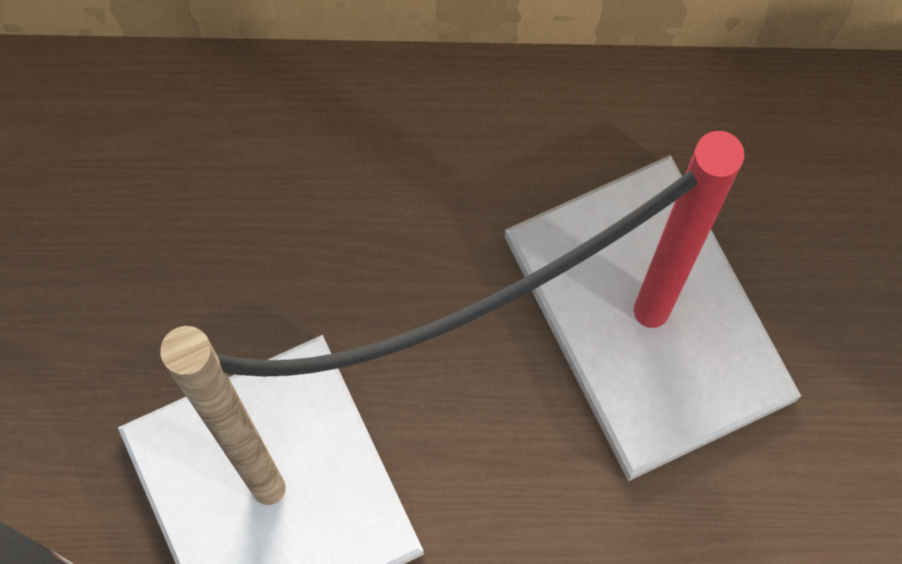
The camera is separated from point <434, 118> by 79.7 centimeters.
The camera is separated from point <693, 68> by 80.4 centimeters.
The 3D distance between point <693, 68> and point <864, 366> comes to 16.0 centimeters.
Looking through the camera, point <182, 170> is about 78.9 centimeters away.
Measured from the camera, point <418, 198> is 78.5 centimeters away.
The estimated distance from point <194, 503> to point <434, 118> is 21.0 centimeters.
